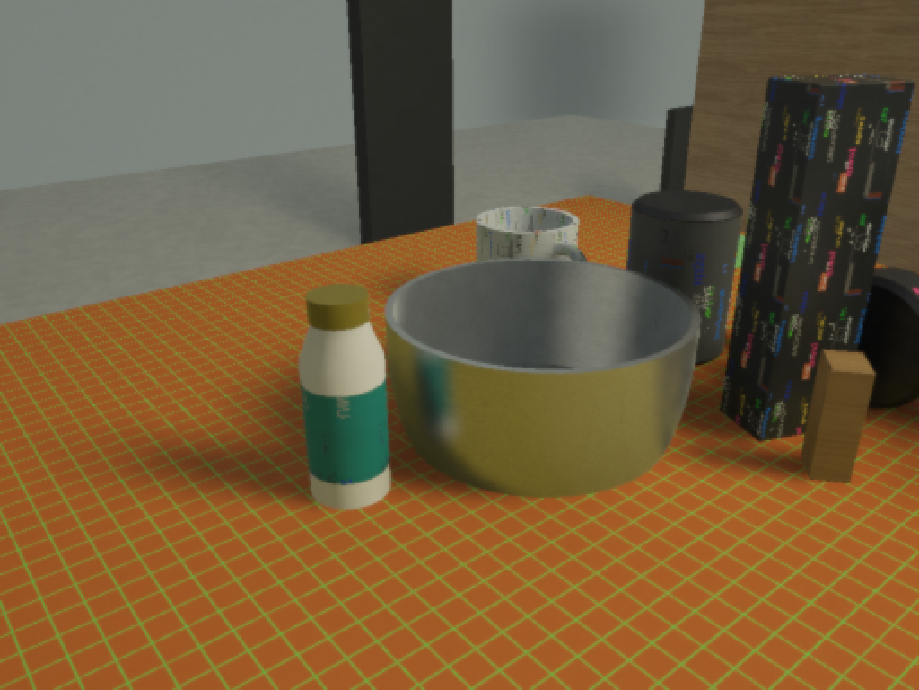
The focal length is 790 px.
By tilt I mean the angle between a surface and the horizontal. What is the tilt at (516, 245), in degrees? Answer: 89
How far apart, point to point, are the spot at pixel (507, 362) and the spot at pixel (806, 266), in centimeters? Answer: 21
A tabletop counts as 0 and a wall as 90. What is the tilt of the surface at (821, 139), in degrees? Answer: 89
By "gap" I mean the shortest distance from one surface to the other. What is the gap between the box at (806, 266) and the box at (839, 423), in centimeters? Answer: 2
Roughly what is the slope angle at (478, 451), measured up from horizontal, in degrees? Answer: 80
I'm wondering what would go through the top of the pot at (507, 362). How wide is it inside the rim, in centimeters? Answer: 17
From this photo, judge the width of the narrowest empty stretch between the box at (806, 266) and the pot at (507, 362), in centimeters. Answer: 3
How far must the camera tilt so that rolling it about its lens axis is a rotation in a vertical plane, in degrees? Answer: 24
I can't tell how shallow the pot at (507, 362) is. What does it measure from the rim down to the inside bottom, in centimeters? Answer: 7
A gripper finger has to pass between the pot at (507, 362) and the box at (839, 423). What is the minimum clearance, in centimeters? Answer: 6
